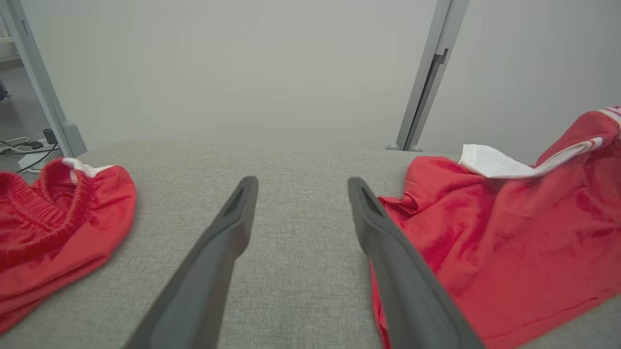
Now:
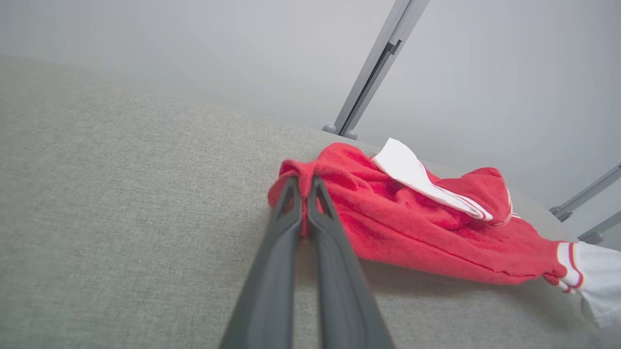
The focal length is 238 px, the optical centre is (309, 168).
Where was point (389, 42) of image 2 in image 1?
[436, 53]
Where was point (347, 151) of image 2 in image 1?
[435, 162]
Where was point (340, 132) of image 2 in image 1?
[403, 149]
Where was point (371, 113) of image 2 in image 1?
[432, 124]
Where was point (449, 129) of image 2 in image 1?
[523, 122]
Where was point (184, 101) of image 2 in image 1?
[272, 147]
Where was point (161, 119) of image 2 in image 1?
[262, 165]
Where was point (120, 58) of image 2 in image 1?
[202, 126]
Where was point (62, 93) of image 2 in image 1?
[184, 159]
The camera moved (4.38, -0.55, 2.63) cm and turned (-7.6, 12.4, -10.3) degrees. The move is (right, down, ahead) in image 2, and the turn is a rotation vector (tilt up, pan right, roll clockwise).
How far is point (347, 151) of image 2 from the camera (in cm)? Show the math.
Same point in image 1: (435, 162)
Lens distortion: small
With the camera's turn undone = (435, 162) rotated by (7.6, -12.4, 10.3) degrees = (378, 149)
Parallax in x = 378 - 347 = 31 px
Pixels from centre = 378 - 309 = 69 px
Depth = (focal length × move right - pixels from centre × move ahead) / parallax = (238 × 4.38 - 69 × 2.63) / 31 = (1042.44 - 181.47) / 31 = 860.97 / 31 = 27.8 cm
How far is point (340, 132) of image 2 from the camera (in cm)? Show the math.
Same point in image 1: (403, 149)
Lens distortion: small
With the camera's turn undone = (403, 149) rotated by (7.6, -12.4, 10.3) degrees = (353, 131)
Parallax in x = 353 - 340 = 13 px
Pixels from centre = 353 - 309 = 44 px
Depth = (focal length × move right - pixels from centre × move ahead) / parallax = (238 × 4.38 - 44 × 2.63) / 13 = (1042.44 - 115.72) / 13 = 926.72 / 13 = 71.3 cm
